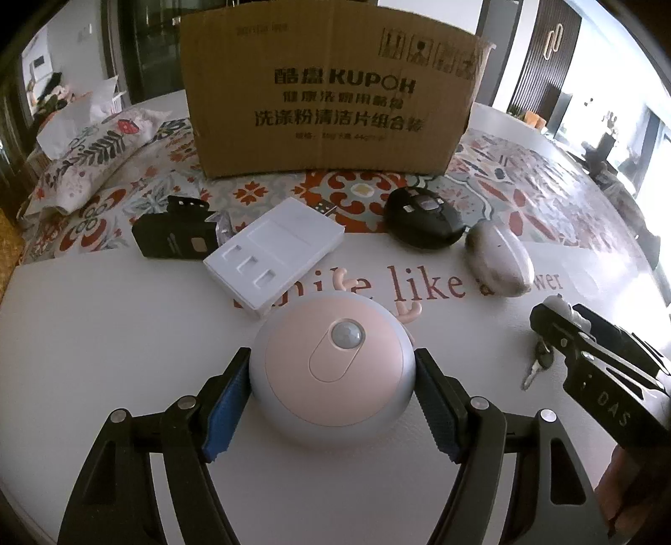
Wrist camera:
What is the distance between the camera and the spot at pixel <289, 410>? 8.3 cm
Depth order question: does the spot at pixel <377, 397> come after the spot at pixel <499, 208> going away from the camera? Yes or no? no
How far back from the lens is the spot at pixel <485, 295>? 15.9 cm
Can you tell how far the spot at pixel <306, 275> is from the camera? 15.4 cm
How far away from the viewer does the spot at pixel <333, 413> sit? 8.2 cm
